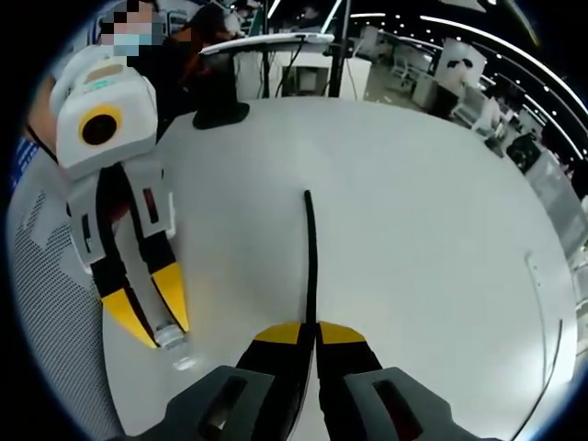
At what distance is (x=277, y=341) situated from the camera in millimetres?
77

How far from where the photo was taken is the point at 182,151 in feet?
0.731

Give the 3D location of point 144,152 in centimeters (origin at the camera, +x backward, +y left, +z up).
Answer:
(-9.6, 11.2, 5.3)

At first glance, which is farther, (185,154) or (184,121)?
(184,121)

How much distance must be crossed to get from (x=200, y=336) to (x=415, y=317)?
0.528ft

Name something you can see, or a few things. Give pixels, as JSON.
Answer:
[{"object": "cable", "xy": [310, 239]}]

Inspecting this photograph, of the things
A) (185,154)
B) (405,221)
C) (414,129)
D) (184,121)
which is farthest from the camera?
(414,129)

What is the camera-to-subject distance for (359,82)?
50.77 inches

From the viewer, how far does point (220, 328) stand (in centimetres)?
11.3

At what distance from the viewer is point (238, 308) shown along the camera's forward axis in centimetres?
12.2

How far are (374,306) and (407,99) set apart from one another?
3917mm

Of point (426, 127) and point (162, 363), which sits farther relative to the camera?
point (426, 127)

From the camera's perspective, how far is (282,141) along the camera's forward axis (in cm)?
23.6

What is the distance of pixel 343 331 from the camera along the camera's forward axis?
86 mm

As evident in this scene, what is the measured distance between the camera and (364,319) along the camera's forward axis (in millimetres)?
123

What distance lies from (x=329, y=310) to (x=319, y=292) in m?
0.015

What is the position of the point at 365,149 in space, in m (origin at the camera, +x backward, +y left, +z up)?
(-0.240, -0.085, 0.107)

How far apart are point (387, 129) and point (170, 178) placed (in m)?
0.345
